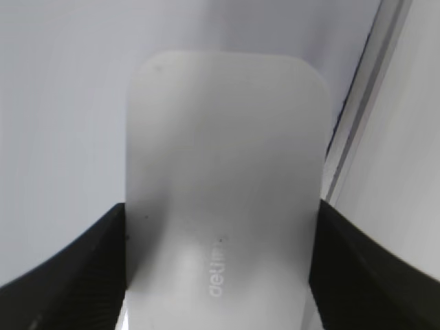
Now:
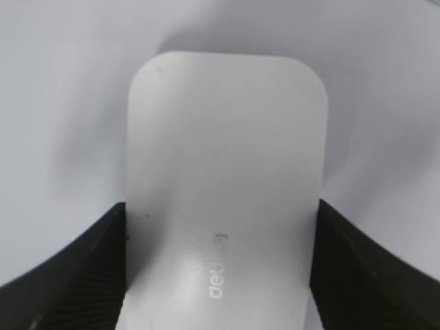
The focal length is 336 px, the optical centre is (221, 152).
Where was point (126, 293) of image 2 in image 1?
moved
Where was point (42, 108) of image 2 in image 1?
out of view
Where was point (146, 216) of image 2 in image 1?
moved
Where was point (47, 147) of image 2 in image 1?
out of view
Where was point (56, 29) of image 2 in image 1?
out of view
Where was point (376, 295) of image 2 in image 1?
on the gripper
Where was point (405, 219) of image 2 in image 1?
out of view
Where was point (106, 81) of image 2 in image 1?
out of view
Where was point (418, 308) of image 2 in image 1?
on the gripper
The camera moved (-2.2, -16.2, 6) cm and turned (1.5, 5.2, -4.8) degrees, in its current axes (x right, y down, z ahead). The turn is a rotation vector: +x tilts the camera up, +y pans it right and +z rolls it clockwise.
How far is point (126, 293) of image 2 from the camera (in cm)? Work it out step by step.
In image 1: it moved, so can't triangulate
Depth: about 10.8 cm
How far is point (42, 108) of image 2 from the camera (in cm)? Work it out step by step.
In image 1: out of view, so can't triangulate
Depth: about 13.7 cm
